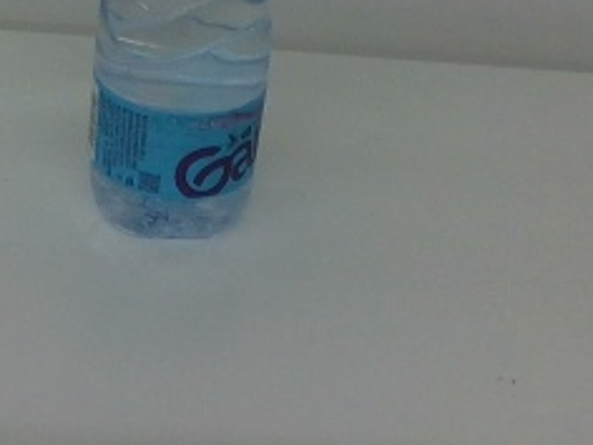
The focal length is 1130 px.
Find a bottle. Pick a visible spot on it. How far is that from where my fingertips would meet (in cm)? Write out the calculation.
Where the fingertips would meet: pixel (225, 400), depth: about 11.9 cm
Bottle: pixel (182, 26), depth: about 38.6 cm
Ahead = object depth - fingertip depth = 38.6 - 11.9 = 26.7 cm
Right of the fingertips: about 0.2 cm
Down from the fingertips: about -5.5 cm
Total distance = sqrt(ahead^2 + right^2 + down^2) = sqrt(26.7^2 + 0.2^2 + (-5.5)^2) = 27.3 cm
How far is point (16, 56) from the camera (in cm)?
58.7
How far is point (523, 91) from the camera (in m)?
0.608
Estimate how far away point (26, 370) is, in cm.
37.7
